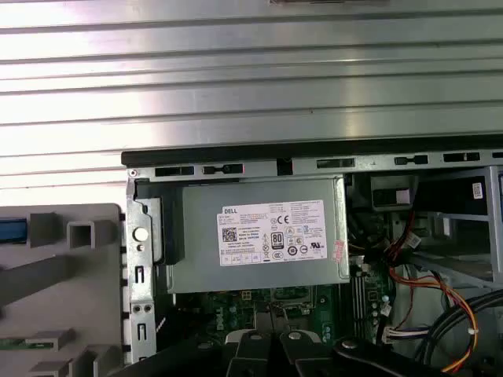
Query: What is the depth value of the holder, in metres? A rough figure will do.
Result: In this image, the depth of the holder is roughly 0.34 m.
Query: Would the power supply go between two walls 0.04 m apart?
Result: No.
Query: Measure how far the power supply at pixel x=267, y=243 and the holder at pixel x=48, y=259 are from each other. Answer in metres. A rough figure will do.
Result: The actual distance between the power supply and the holder is close to 0.27 m.
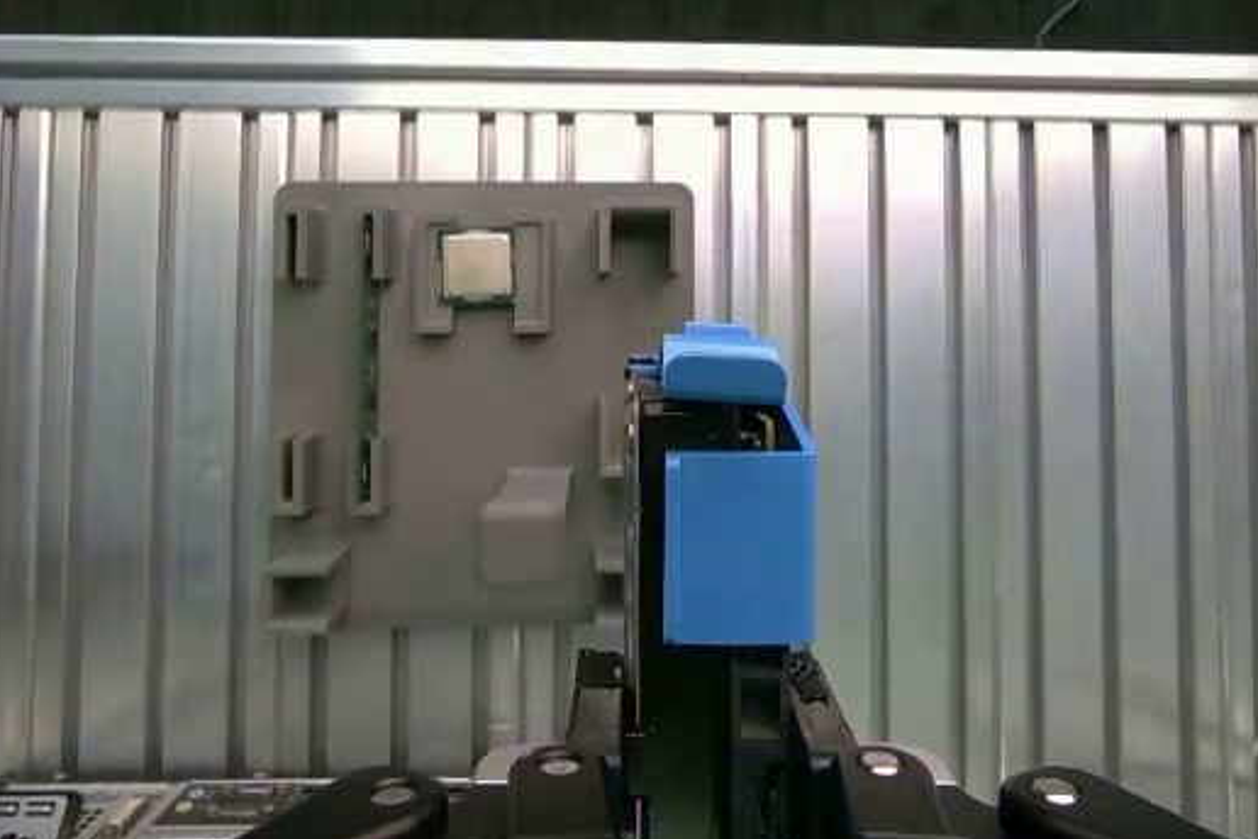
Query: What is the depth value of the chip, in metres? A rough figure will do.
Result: In this image, the depth of the chip is roughly 0.46 m.
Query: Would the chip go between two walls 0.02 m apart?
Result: No.
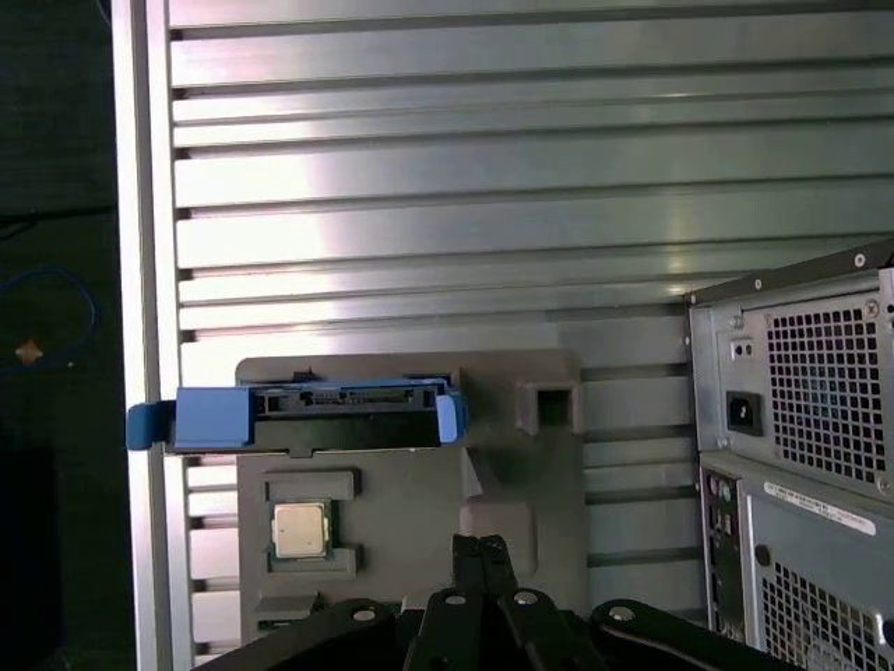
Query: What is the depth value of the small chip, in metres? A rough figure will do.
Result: In this image, the depth of the small chip is roughly 0.33 m.
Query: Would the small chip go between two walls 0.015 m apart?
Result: No.
